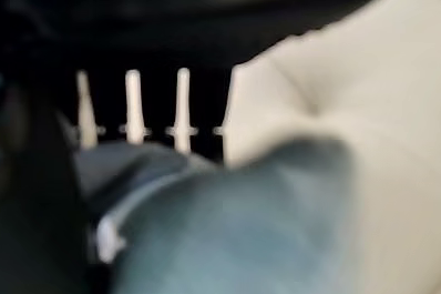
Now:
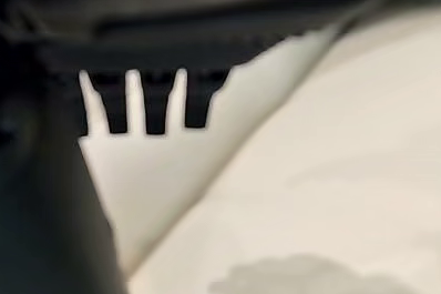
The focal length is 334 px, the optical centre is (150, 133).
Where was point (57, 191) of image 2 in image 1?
on the gripper
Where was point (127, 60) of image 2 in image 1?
on the gripper
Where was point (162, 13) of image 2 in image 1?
on the gripper
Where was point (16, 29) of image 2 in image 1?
on the gripper
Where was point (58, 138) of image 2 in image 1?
on the gripper
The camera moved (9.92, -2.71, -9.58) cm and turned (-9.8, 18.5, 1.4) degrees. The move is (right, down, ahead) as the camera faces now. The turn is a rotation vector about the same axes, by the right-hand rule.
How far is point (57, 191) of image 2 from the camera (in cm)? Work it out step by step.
In image 1: it moves with the camera, so can't triangulate
Estimated depth ≈ 7.0 cm
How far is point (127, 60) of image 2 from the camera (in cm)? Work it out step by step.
In image 1: it moves with the camera, so can't triangulate
Estimated depth ≈ 6.8 cm
